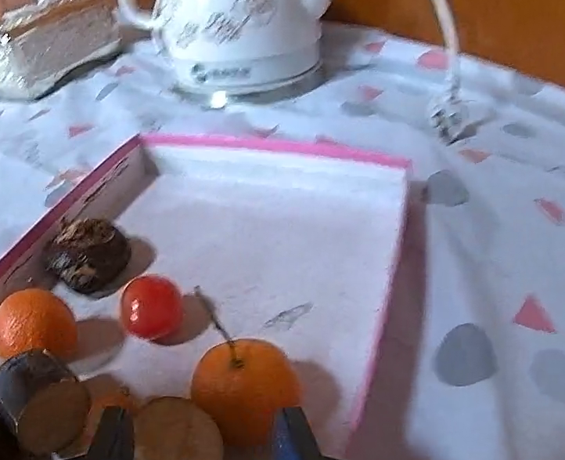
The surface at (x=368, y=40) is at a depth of 18.4 inches.
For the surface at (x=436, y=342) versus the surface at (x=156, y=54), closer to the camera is the surface at (x=436, y=342).
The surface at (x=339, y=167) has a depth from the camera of 11.4 inches.
